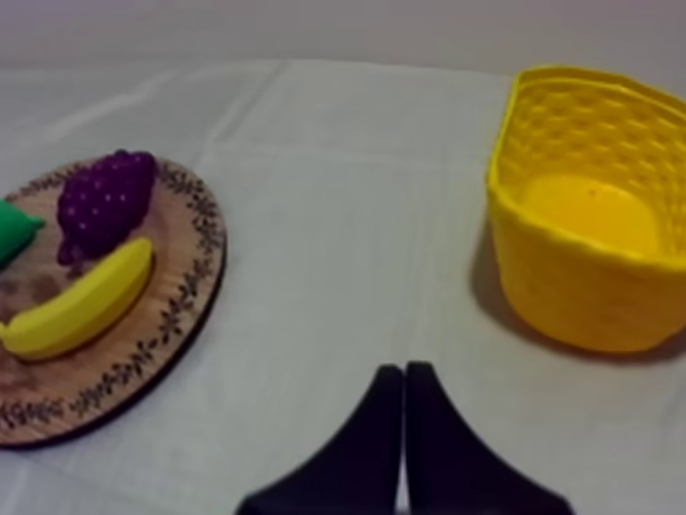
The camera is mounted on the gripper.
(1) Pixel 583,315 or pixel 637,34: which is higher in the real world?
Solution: Pixel 637,34
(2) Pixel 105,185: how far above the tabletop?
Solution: Approximately 4.9 cm
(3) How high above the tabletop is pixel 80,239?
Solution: Approximately 3.0 cm
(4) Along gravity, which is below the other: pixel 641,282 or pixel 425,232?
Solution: Pixel 425,232
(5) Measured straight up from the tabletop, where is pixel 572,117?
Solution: Approximately 6.3 cm
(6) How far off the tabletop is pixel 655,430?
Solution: Approximately 0.0 cm
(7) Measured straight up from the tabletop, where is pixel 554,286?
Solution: Approximately 6.2 cm
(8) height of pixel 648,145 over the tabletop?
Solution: Approximately 5.6 cm
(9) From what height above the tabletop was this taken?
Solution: Approximately 29.2 cm
